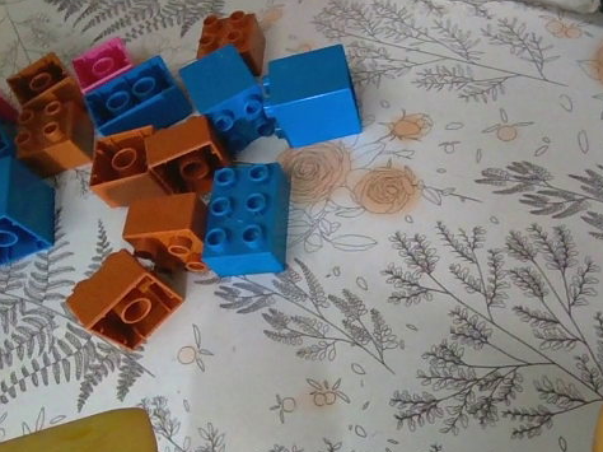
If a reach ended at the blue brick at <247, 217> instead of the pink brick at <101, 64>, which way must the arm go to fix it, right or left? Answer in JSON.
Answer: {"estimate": "left"}
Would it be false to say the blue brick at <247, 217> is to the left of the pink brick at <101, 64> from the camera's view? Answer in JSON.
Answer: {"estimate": "yes"}
